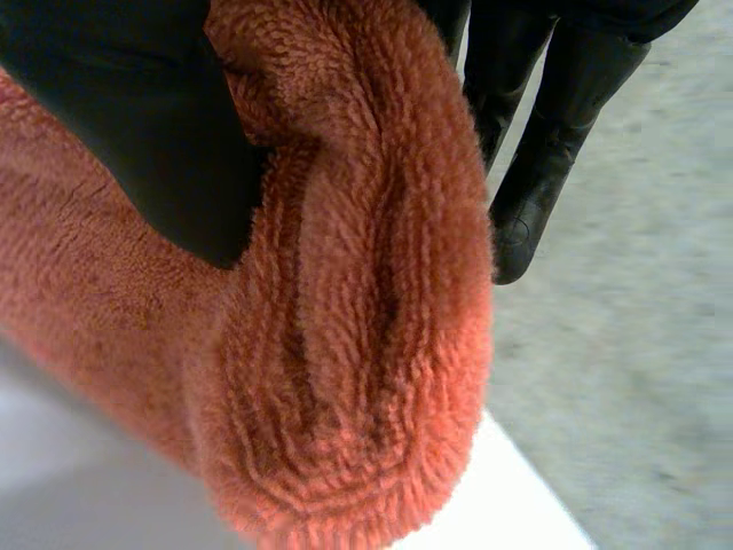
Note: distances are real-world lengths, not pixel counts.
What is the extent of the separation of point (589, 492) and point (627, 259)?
0.874ft

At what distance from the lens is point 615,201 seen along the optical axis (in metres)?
0.525

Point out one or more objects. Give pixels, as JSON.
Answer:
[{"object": "cloth", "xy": [344, 344]}]

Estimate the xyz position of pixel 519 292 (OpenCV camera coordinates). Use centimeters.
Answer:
(19.4, 2.7, 55.9)

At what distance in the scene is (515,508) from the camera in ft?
1.289

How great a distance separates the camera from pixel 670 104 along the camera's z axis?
0.511 metres

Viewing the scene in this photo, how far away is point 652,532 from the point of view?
0.474 meters

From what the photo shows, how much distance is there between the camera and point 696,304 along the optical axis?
48.0 cm

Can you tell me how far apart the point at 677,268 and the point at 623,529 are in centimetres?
29.1

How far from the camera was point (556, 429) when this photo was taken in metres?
0.525

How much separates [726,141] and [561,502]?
0.440m

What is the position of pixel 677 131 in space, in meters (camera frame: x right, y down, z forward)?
(0.356, -0.159, 0.505)

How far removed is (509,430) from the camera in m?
0.545

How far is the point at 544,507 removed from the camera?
457mm

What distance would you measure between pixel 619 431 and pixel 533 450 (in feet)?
0.316
